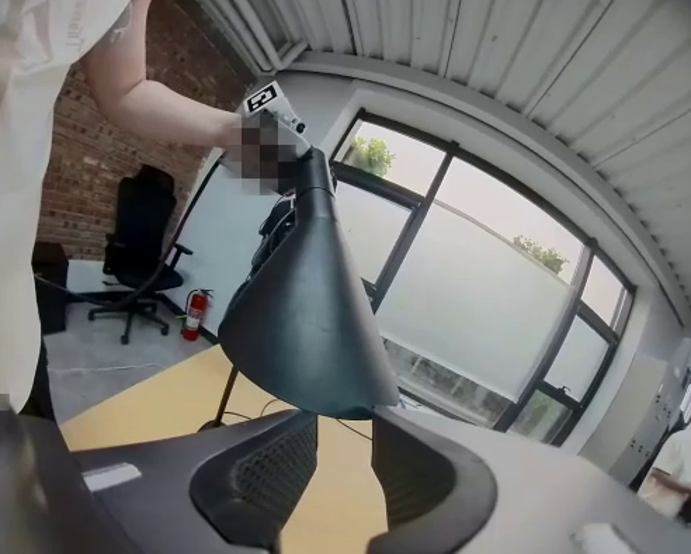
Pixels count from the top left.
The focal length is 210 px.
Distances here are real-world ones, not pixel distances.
For the log: distance between point (384, 228) and point (523, 246)?
4.2 ft.
For the log: distance between point (444, 280) and point (212, 407)?
5.8 ft.
For the log: distance between point (368, 474) and point (181, 262)?
7.7 ft.
Quick one: depth of point (468, 173)?
5.6 ft.
From this vantage point, how far off is point (368, 474)?
1.1 ft.
Let me know the depth of point (384, 228).
5.9 ft.
What distance separates point (444, 280) from the camera?
5.6 ft.
